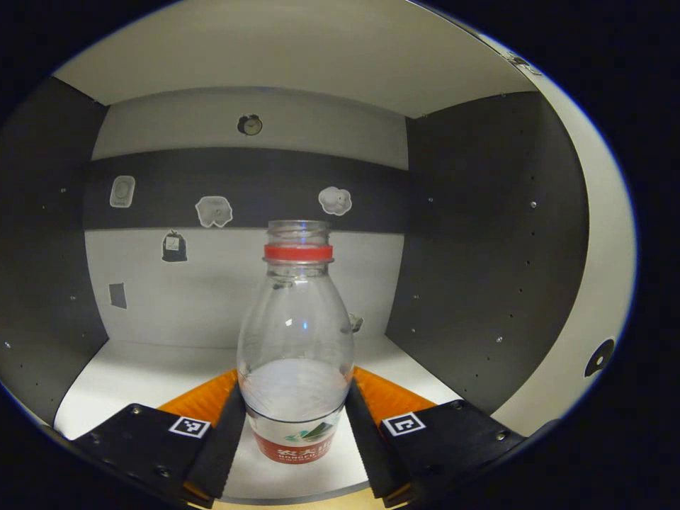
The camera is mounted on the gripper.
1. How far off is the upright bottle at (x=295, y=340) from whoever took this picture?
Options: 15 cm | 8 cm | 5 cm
8 cm
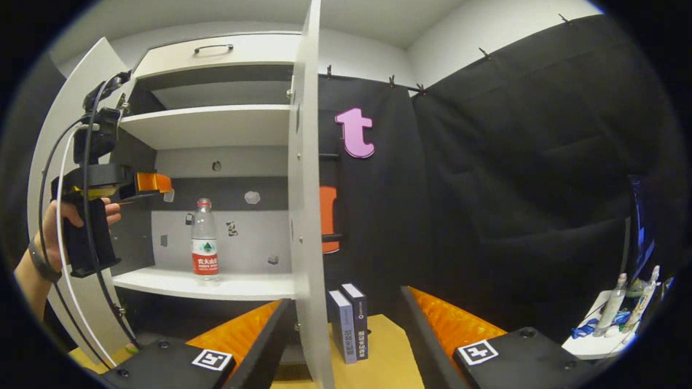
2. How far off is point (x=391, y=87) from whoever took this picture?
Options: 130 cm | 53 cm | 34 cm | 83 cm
130 cm
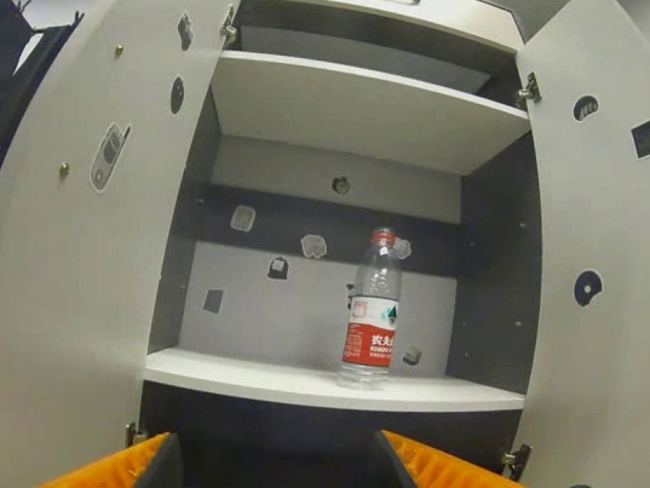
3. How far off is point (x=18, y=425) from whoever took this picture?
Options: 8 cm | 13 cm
13 cm
